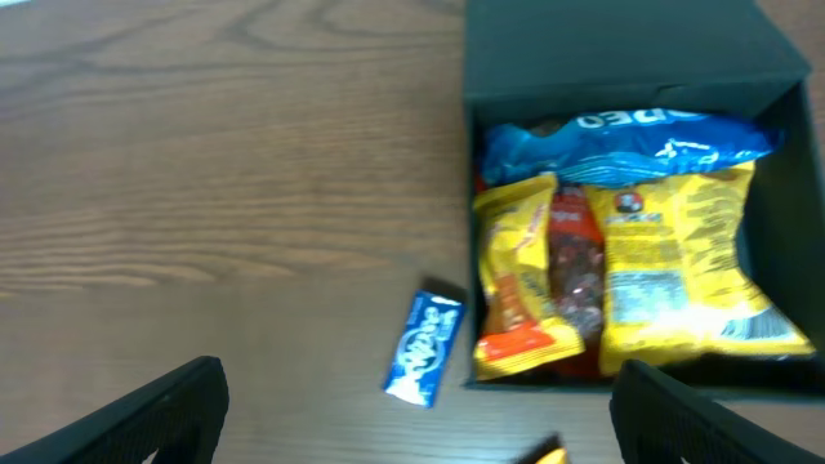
### Lateral shift needed to align the end effector with the container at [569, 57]?
Right by 10 centimeters

### Teleop check: in the wrist view, should I jog up or down to line up with the container, and how far?
Up by 6 centimeters

### how far do the fingers have to go forward to get to the container
Approx. 23 centimeters

### how far till the fingertips are even with the small blue packet at [436, 311]
Approx. 18 centimeters

### Does the small blue packet at [436, 311] lie on the left-hand or right-hand side of the gripper?
Right

